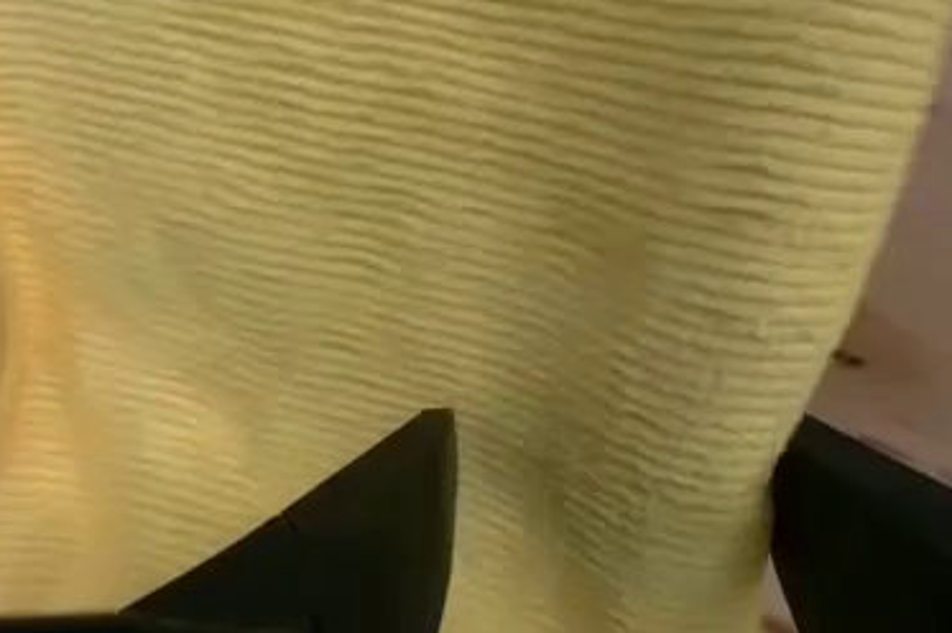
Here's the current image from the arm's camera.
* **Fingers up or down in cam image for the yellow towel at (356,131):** up
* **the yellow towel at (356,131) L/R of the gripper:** left
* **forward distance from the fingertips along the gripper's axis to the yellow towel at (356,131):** 15 mm
